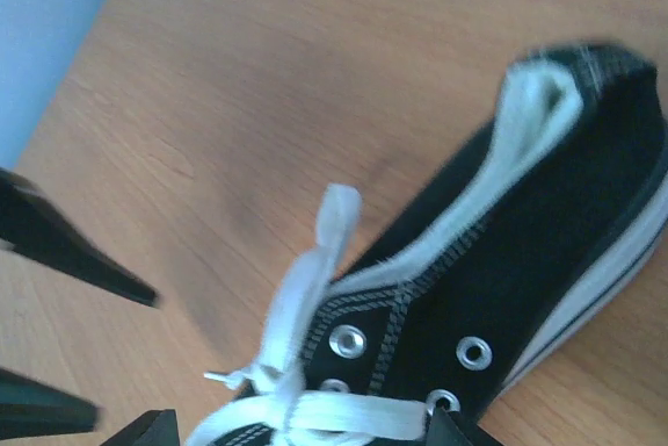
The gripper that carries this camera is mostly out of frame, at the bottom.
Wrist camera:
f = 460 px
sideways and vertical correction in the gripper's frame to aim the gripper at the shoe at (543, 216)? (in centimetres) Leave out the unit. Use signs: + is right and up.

[6.4, 3.3]

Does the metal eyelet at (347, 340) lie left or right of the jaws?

right

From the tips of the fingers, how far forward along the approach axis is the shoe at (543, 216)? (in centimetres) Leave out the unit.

4.6

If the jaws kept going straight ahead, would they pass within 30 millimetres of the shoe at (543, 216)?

no

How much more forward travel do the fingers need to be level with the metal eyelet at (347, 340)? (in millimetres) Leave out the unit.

42

